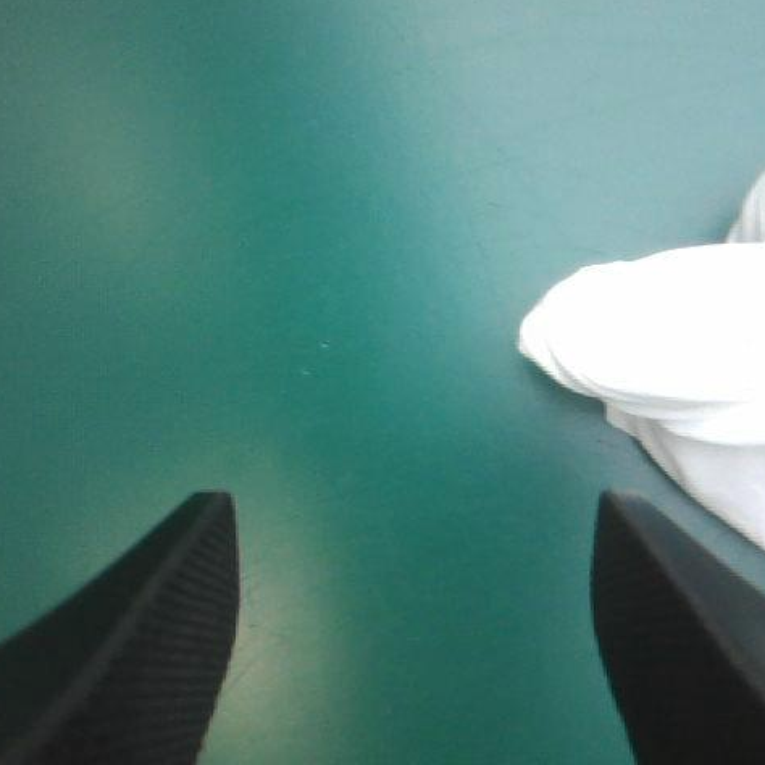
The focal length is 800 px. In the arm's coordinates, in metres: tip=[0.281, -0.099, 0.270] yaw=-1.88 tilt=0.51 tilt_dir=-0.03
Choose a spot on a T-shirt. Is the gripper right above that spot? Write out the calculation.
T-shirt: pixel (757, 412)
Where the gripper would land: (493, 477)
Offset right in the picture ≈ 0.092 m
Offset up in the picture ≈ 0.022 m
Picture right, in the arm's axes = (cos(yaw), sin(yaw)) = (cos(-1.88), sin(-1.88)) = (-0.304, -0.953)
Picture up, in the arm's axes = (-sin(yaw), cos(yaw)) = (0.953, -0.304)
Move = offset right × picture right + offset up × picture up = 0.092 × (-0.304, -0.953) + 0.022 × (0.953, -0.304) = (-0.007, -0.094) m
Goal = tip + move = (0.281, -0.099) + (-0.007, -0.094) = (0.274, -0.193) m
Length of the move = √((-0.007)² + (-0.094)²) = 0.094 m
Lined up (within 0.02 m)? 0.094 ≥ 0.02, so no
